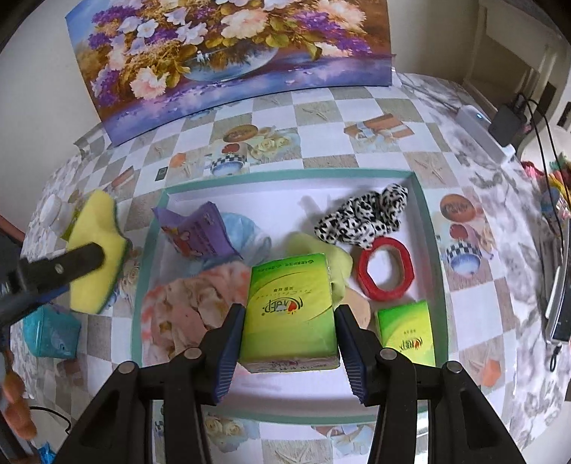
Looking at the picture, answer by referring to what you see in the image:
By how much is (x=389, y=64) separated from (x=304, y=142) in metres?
0.242

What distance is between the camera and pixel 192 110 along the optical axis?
14.59 inches

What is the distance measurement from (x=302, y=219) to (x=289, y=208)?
0.021 m

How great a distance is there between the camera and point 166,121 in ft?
1.249

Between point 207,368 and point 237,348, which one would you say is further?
point 237,348

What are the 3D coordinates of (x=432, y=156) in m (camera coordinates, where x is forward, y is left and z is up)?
(0.255, -0.197, 0.104)

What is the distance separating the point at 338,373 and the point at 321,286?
0.370 feet

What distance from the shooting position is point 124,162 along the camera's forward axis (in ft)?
1.182

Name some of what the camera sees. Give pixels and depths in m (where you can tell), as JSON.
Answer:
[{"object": "red ring", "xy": [384, 269]}, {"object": "pink floral cloth", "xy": [185, 307], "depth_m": 0.157}, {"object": "worktop", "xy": [359, 106], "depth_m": 0.310}, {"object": "purple pouch", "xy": [198, 231], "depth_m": 0.186}, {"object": "green rectangular tissue pack", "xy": [289, 316], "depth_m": 0.103}, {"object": "black-and-white spotted scrunchie", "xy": [362, 216], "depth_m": 0.201}]

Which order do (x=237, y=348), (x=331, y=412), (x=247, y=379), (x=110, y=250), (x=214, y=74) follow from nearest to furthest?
(x=237, y=348)
(x=110, y=250)
(x=331, y=412)
(x=247, y=379)
(x=214, y=74)

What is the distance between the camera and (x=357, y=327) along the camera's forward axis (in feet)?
0.290

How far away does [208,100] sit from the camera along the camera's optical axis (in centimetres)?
36.0

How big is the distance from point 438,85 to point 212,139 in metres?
0.458

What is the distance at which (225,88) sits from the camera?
0.347 m

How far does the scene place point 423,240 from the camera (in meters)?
0.199

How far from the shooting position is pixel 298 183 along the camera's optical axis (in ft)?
0.812

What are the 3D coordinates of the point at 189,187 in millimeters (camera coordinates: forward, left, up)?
(257, 113, 54)

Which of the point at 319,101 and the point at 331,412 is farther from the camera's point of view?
the point at 319,101
